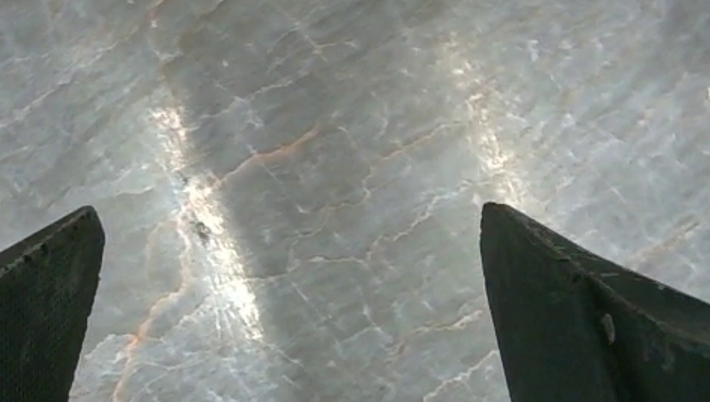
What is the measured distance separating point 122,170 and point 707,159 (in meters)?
0.290

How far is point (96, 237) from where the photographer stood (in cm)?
14.5

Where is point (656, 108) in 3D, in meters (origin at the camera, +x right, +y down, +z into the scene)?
(0.148, -0.046, 0.330)

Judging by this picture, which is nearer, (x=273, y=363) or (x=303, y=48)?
(x=303, y=48)

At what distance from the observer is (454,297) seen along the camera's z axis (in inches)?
13.24

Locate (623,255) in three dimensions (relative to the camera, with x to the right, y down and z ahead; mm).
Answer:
(135, 27, 345)

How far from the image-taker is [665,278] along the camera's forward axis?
1.151ft

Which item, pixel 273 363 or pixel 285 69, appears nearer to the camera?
pixel 285 69

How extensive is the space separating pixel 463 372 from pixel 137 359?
0.164 m

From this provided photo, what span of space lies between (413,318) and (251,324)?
3.19 inches

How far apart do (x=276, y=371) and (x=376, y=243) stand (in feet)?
0.268

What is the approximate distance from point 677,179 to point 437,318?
0.140 metres

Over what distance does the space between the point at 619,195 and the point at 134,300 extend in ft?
0.807

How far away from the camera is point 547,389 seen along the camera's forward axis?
116mm

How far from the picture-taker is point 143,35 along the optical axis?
28.6 cm

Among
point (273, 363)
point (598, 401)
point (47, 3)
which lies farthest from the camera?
point (273, 363)

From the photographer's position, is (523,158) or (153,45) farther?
(523,158)

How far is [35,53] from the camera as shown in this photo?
281mm

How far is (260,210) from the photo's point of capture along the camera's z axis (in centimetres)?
31.2

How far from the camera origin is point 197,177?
0.304m

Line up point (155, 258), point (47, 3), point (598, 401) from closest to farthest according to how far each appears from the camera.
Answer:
point (598, 401) < point (47, 3) < point (155, 258)

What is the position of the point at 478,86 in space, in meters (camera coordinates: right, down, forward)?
(0.058, -0.056, 0.314)

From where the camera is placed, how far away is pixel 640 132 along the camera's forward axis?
1.087 ft
